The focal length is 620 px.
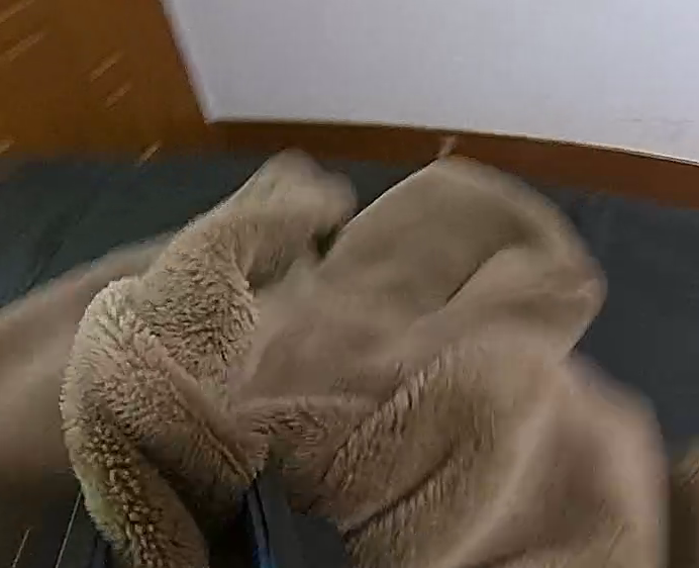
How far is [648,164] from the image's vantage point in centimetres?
146.1

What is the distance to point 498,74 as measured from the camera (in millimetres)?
1498

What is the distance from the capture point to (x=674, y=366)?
0.27 metres

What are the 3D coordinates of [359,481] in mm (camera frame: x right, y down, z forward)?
(3, 42, 131)

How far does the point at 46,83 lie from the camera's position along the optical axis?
142.8 centimetres

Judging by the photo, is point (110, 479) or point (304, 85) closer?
point (110, 479)

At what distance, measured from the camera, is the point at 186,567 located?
0.308 ft

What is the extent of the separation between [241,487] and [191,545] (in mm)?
15

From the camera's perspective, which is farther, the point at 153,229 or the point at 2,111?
the point at 2,111

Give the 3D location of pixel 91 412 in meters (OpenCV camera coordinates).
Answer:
(-0.043, 0.022, 0.099)

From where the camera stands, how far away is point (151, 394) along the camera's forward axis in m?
0.10

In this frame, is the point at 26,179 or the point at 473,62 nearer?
the point at 26,179

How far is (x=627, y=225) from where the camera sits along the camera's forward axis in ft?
1.15

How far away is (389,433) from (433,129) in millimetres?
1636

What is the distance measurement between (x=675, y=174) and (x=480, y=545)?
5.210ft

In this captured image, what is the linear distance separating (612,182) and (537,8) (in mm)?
484

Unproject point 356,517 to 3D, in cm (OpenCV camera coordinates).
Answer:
(0.3, 5.0, 12.9)

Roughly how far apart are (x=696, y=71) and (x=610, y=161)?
346 millimetres

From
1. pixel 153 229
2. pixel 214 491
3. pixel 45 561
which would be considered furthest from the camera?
pixel 153 229

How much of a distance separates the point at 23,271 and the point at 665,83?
1.43 metres

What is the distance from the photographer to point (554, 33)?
1365mm

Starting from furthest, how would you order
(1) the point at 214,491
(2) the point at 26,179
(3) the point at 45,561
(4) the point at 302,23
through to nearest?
(4) the point at 302,23, (2) the point at 26,179, (1) the point at 214,491, (3) the point at 45,561

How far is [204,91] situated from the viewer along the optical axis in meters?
1.93
